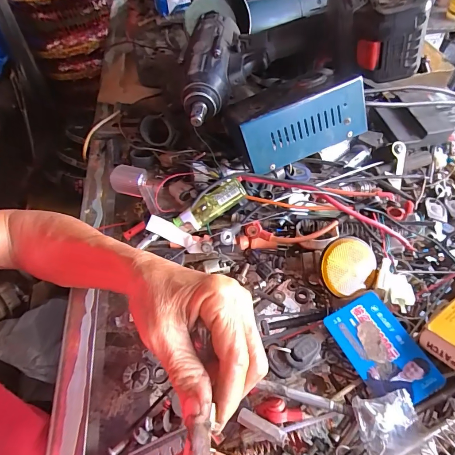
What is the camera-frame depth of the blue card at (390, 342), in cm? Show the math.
Opposite edges: (344, 305), (422, 401)
Real size across the line of sight ~ 10.2 cm
Size in pixels = sqrt((422 - 344)**2 + (401 - 305)**2) = 124 px
Focal length ~ 340 px
Depth = focal length * real size / size in pixels = 340 * 10.2 / 124 = 28.0 cm
